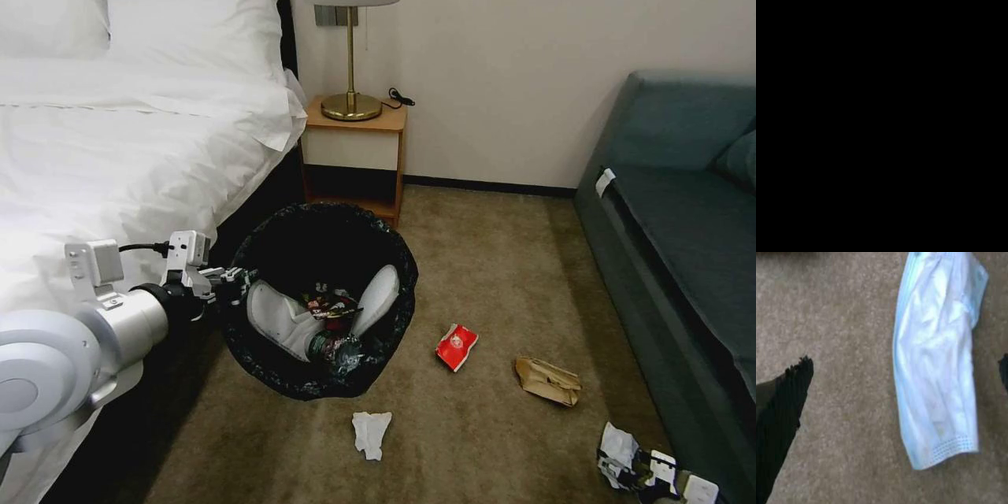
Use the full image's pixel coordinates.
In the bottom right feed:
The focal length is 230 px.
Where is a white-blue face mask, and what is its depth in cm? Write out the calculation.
Location: (937, 354)
Edges: (892, 353), (972, 357)
Apparent size = sqrt((972 - 892)**2 + (357 - 353)**2) = 80 px
True size ~ 6.3 cm
Depth = focal length * true size / apparent size = 230 * 6.3 / 80 = 18.1 cm
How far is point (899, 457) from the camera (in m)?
0.182
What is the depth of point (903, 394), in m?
0.174
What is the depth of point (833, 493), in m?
0.177
